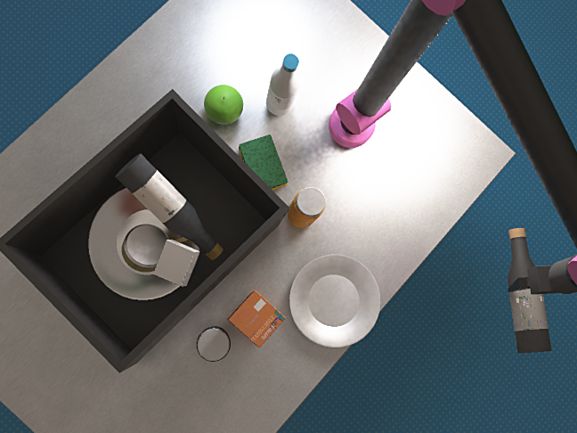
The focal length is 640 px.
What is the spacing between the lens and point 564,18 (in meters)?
2.438

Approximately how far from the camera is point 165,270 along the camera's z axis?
3.759ft

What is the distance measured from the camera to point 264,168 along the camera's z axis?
1.328 meters

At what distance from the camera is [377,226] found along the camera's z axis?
4.515 ft

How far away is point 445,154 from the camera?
1418 millimetres

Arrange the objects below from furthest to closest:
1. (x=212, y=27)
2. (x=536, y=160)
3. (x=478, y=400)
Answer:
(x=478, y=400)
(x=212, y=27)
(x=536, y=160)

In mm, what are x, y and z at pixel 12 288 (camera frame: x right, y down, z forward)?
(-544, 141, 1278)

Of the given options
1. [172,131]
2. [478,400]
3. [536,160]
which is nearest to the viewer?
[536,160]

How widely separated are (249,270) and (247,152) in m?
0.245

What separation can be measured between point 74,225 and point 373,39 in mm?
767

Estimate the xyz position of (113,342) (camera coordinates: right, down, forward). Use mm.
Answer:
(-318, 229, 1172)

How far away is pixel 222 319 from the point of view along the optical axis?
1311 millimetres

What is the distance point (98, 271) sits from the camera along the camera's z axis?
48.45 inches

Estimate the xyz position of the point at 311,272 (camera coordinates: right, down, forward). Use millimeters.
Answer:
(48, 116, 1331)

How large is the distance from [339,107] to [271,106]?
0.167 meters

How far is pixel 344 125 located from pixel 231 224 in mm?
317

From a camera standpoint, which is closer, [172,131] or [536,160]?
[536,160]

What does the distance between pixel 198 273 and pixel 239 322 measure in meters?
0.228

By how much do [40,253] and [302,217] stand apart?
0.522 meters

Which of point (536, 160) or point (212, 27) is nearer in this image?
point (536, 160)

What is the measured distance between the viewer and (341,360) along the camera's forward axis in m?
2.146

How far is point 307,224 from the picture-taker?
4.315 ft

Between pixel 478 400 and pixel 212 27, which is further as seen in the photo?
pixel 478 400
